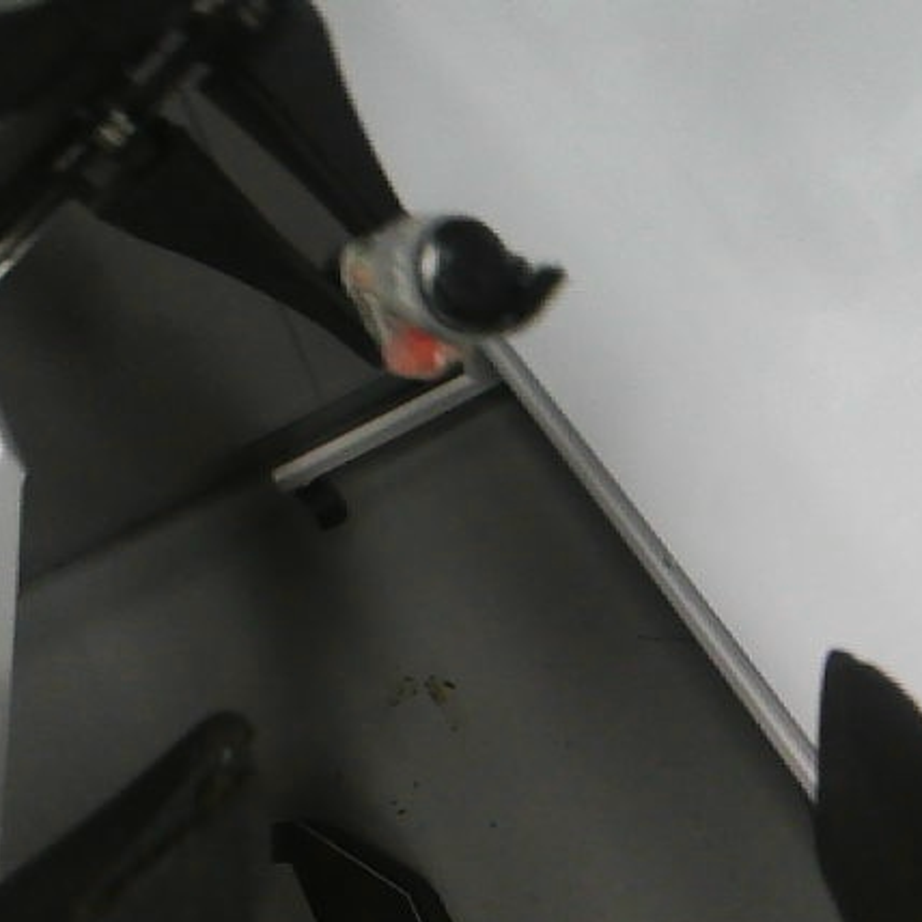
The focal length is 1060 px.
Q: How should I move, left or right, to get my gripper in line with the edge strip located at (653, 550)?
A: right
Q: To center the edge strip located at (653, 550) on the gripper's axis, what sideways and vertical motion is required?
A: right 5.6 centimetres / down 13.9 centimetres
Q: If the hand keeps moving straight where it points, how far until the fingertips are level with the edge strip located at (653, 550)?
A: approximately 38.1 centimetres
